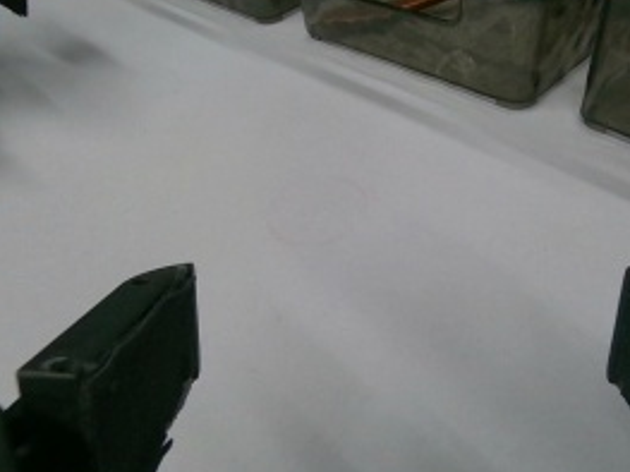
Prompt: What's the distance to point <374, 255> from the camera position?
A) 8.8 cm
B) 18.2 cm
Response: B) 18.2 cm

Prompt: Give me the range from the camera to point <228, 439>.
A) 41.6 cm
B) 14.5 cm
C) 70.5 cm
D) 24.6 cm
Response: B) 14.5 cm

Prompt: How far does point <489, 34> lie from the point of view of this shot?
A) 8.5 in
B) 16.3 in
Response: A) 8.5 in

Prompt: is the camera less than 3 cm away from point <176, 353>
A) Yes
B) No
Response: B) No

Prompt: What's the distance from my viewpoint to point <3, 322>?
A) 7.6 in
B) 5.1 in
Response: A) 7.6 in

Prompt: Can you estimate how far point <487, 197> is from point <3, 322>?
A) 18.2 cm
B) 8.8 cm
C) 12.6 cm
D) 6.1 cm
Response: A) 18.2 cm

